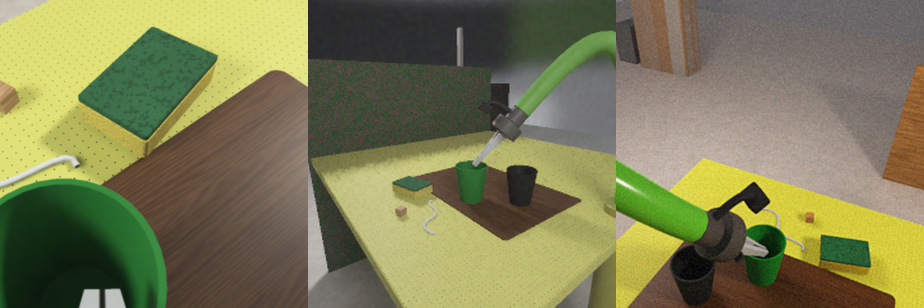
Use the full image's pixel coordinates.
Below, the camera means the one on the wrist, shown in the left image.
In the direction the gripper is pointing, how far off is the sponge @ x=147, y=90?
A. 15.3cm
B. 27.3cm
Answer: A. 15.3cm
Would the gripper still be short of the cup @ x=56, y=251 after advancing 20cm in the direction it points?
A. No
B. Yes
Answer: A. No
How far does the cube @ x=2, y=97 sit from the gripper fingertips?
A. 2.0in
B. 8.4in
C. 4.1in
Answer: B. 8.4in
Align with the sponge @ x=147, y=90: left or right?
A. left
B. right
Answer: B. right
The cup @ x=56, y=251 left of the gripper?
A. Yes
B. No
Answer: A. Yes
